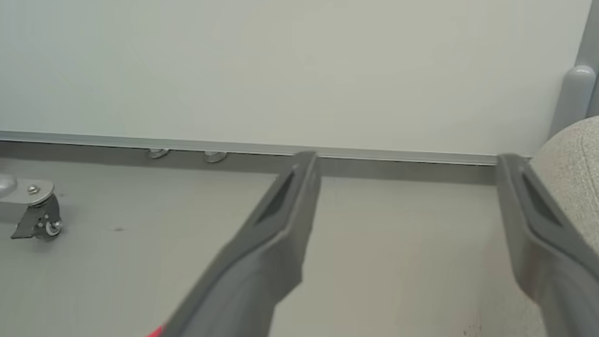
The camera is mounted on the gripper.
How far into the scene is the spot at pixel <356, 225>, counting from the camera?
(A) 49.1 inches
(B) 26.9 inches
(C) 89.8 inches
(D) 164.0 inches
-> (B) 26.9 inches
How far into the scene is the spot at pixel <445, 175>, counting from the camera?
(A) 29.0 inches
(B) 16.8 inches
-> (A) 29.0 inches
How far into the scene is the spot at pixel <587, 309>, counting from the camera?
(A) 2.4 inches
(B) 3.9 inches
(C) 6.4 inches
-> (A) 2.4 inches
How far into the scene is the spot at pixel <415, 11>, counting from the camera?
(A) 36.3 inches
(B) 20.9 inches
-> (B) 20.9 inches
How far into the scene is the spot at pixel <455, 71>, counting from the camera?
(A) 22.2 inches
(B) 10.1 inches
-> (A) 22.2 inches
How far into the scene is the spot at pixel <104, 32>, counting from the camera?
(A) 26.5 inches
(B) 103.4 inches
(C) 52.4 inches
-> (A) 26.5 inches
